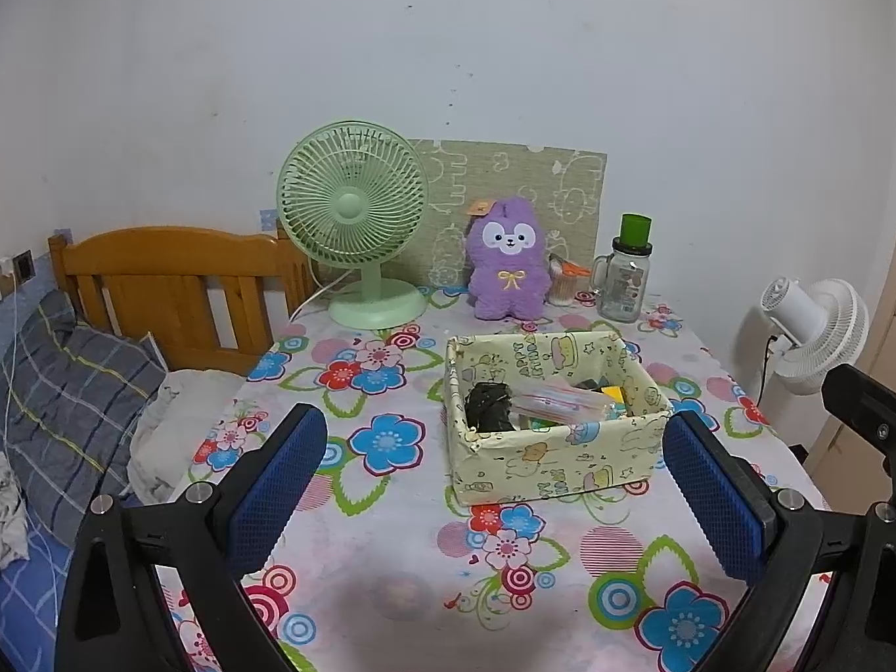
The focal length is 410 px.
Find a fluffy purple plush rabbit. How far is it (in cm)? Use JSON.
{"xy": [507, 268], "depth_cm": 67.1}
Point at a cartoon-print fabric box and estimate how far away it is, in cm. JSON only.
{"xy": [555, 464], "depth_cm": 32.2}
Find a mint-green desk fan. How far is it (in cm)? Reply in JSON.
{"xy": [353, 221], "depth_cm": 51.5}
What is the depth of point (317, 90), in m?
0.64
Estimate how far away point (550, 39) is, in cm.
63.0
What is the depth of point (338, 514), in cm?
31.2
